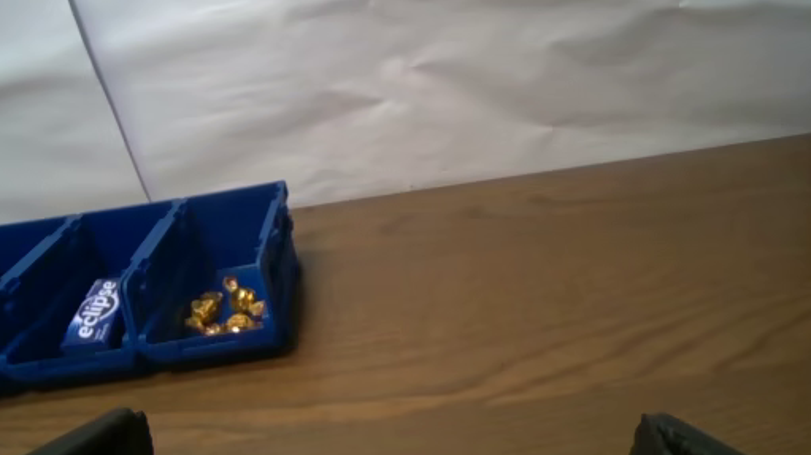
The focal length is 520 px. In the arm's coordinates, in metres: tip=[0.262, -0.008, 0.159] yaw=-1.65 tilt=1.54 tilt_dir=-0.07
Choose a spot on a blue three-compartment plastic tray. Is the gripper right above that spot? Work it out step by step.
Blue three-compartment plastic tray: at (10, 279)
Spot straight below the gripper: below the image
Gap right in the image ≈ -0.305 m
Gap up in the image ≈ 0.242 m
Image right, in the arm's axes = (cos(yaw), sin(yaw)) = (cos(-1.65), sin(-1.65)) = (-0.079, -0.997)
Image up, in the arm's axes = (-sin(yaw), cos(yaw)) = (0.997, -0.079)
Move = gap right * image right + gap up * image up = -0.305 * (-0.079, -0.997) + 0.242 * (0.997, -0.079) = (0.265, 0.285) m
Target = tip + move = (0.262, -0.008) + (0.265, 0.285) = (0.527, 0.277) m
Length of the move = sqrt(0.265^2 + 0.285^2) = 0.389 m
Lined up (within 0.02 m)? 0.389 >= 0.02, so no
